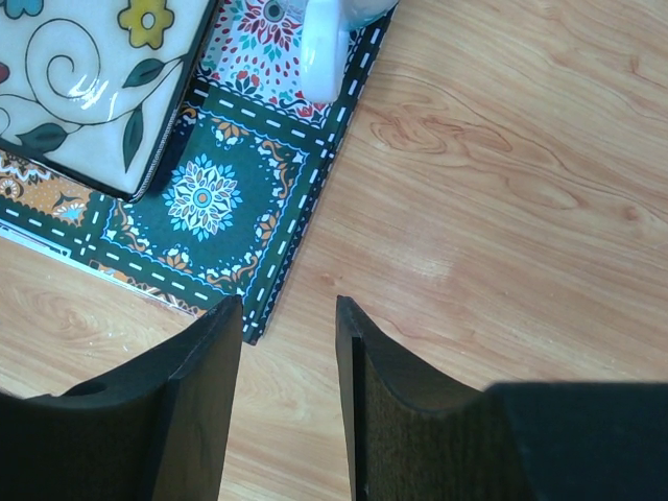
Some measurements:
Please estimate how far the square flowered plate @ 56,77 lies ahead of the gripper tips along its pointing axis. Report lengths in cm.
16.7 centimetres

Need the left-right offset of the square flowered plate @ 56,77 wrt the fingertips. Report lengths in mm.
left 143 millimetres

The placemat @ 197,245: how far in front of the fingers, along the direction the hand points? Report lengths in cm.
10.4 centimetres

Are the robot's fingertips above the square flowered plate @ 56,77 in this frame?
no

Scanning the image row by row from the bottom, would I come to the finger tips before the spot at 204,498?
no

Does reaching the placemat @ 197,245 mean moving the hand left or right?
left

